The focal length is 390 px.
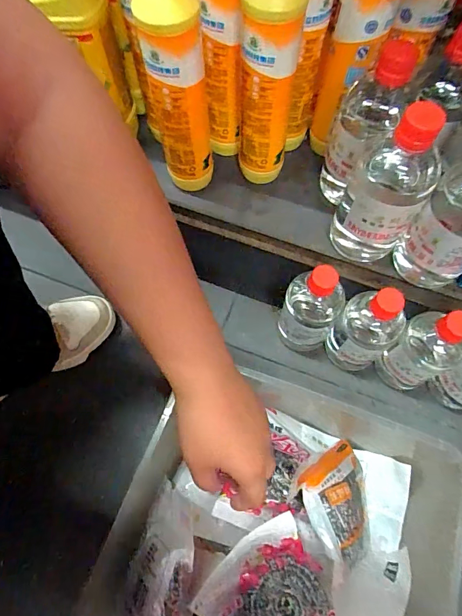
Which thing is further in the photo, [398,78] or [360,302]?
[360,302]

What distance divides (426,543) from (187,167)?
1.547ft

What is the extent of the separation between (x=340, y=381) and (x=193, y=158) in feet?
1.158

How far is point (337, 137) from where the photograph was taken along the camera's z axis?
0.374 m

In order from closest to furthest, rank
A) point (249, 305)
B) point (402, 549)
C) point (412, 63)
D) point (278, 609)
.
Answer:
point (278, 609), point (412, 63), point (402, 549), point (249, 305)

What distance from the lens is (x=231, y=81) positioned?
1.291ft

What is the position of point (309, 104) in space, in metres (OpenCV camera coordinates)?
(0.089, -0.230, 0.439)

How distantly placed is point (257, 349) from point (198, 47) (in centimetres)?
37.7

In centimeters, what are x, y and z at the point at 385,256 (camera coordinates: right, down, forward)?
(16.7, -5.6, 42.1)

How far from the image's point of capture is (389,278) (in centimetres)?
43.3

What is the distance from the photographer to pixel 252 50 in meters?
0.329

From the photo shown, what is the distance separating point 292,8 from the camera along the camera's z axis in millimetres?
300

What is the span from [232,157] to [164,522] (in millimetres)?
420

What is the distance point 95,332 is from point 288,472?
304 mm

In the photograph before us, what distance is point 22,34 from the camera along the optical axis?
0.176 meters

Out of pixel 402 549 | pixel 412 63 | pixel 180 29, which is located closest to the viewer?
pixel 180 29

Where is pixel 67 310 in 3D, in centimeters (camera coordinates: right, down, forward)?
(-22.3, 0.3, 53.1)

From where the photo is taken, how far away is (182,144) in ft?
1.314

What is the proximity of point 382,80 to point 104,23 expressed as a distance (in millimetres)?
279

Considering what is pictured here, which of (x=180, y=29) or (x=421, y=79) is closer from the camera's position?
(x=180, y=29)

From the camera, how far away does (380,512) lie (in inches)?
17.96

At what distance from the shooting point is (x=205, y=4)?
0.330 m
